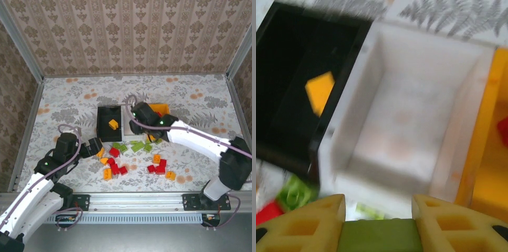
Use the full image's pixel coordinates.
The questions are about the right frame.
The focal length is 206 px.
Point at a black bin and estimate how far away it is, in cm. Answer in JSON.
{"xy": [269, 99], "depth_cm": 26.1}
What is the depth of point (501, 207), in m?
0.219
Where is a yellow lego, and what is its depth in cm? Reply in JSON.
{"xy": [320, 92], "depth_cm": 24.5}
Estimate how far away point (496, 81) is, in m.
0.177
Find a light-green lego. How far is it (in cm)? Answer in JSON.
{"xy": [377, 240], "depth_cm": 7.0}
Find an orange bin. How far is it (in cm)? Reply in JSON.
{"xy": [495, 194], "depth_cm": 22.3}
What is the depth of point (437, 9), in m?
0.295
